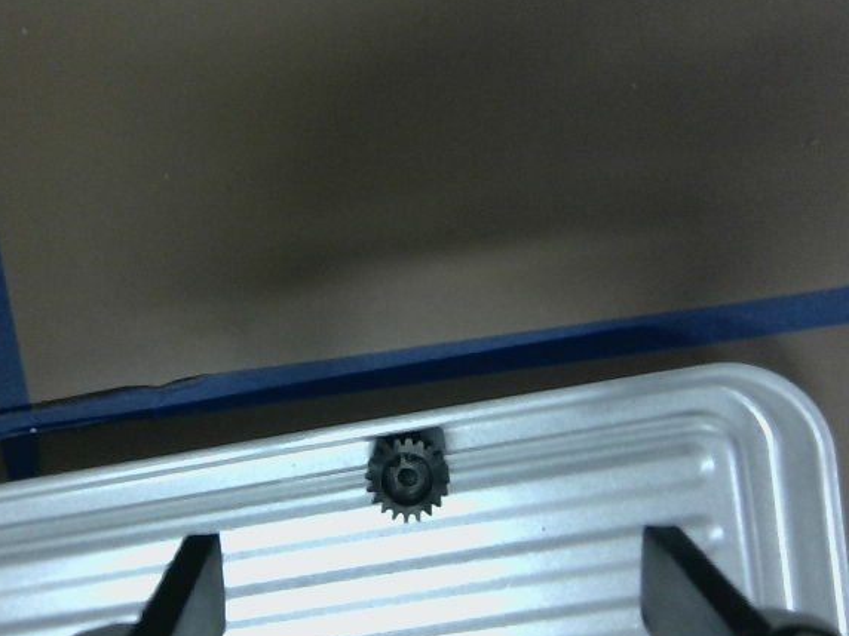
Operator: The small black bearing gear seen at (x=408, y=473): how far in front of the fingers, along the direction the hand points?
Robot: 1.8 centimeters
